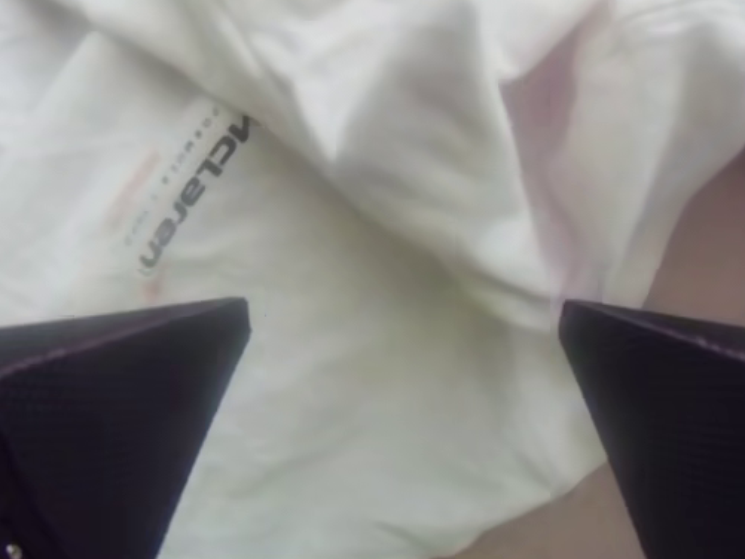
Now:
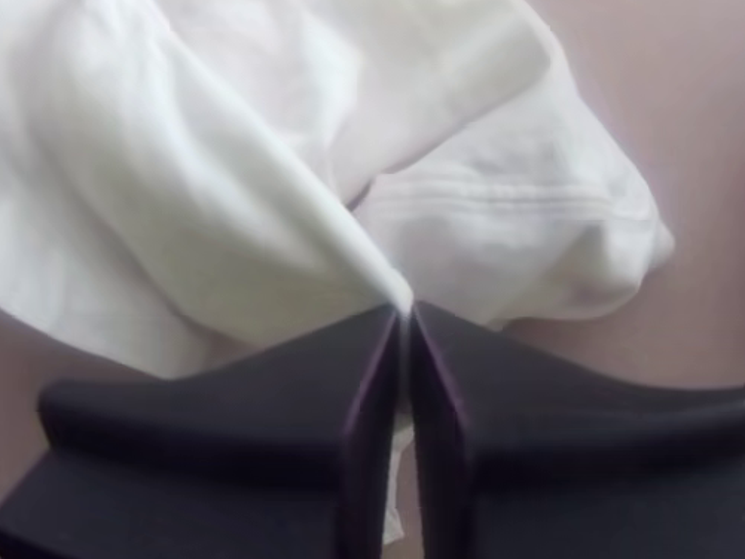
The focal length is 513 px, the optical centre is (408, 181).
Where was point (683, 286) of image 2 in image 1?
[730, 313]
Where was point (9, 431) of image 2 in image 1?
hidden
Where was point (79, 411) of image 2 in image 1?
on the gripper
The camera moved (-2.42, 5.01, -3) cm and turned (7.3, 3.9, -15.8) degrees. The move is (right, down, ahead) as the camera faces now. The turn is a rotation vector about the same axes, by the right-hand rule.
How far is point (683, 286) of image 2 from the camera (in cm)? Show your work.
Same point in image 1: (730, 313)
Lens distortion: too large to triangulate
Depth ≈ 17.3 cm
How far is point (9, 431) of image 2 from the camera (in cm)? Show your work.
Same point in image 1: hidden, so can't triangulate
Depth ≈ 19.1 cm
